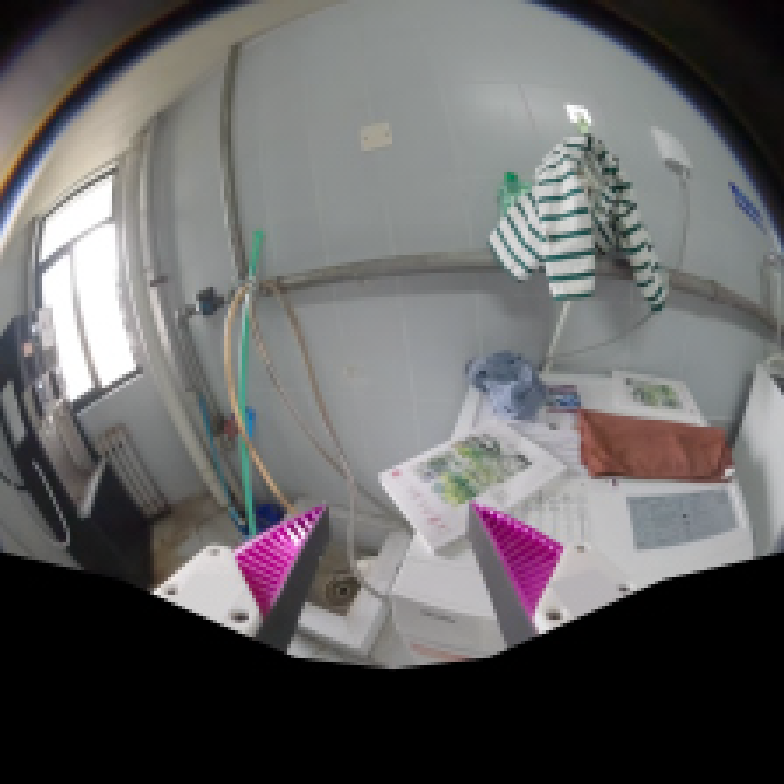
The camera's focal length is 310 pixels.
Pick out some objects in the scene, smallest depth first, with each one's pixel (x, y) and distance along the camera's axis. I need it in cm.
1. white cardboard box: [442, 603]; 25.7 cm
2. green striped shirt: [579, 208]; 34.9 cm
3. blue crumpled cloth: [512, 386]; 55.2 cm
4. metal pipe: [449, 260]; 60.7 cm
5. metal pipe: [229, 190]; 75.3 cm
6. metal pipe: [190, 362]; 130.0 cm

